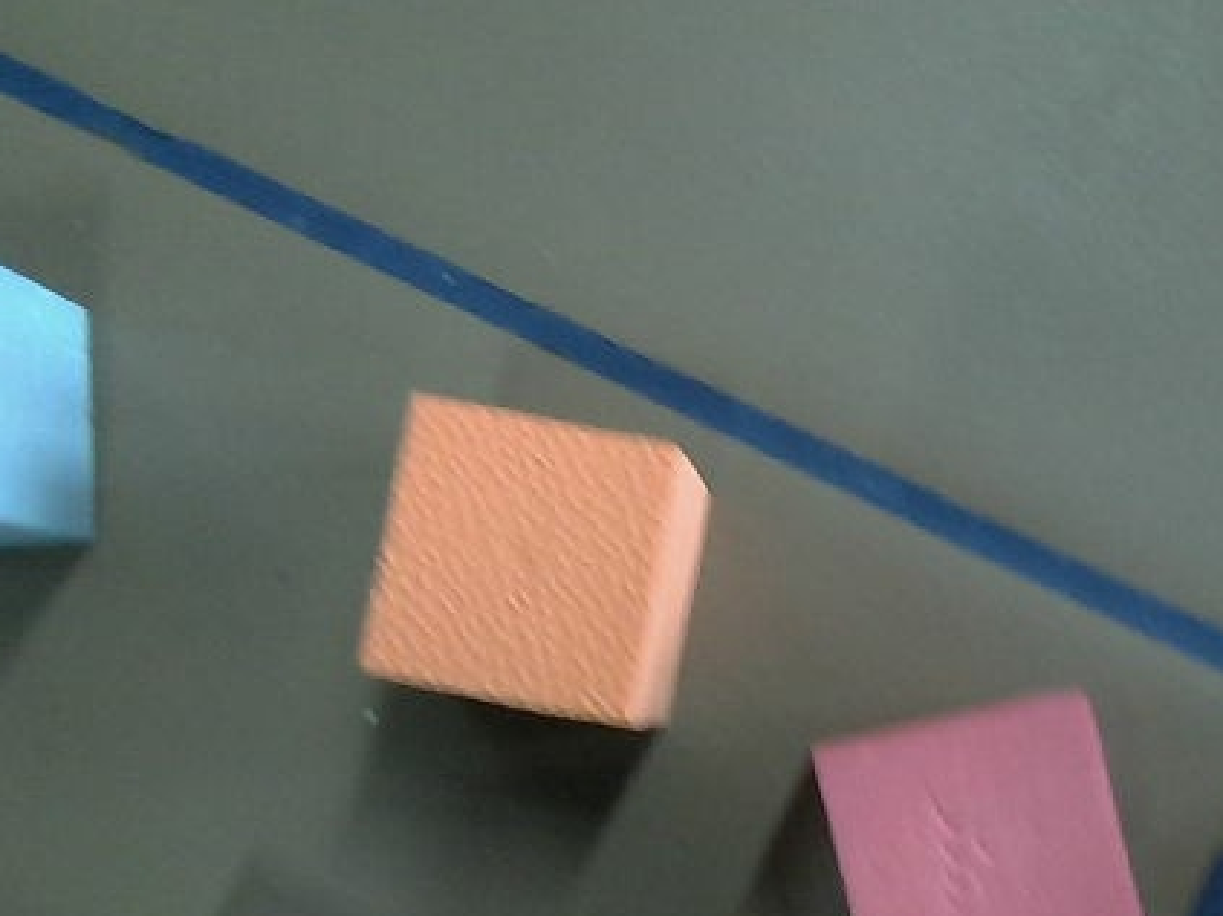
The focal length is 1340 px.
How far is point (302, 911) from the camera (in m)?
0.34
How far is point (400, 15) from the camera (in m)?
0.35
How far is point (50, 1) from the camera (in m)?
0.36
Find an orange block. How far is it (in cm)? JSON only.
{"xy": [539, 556], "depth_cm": 28.6}
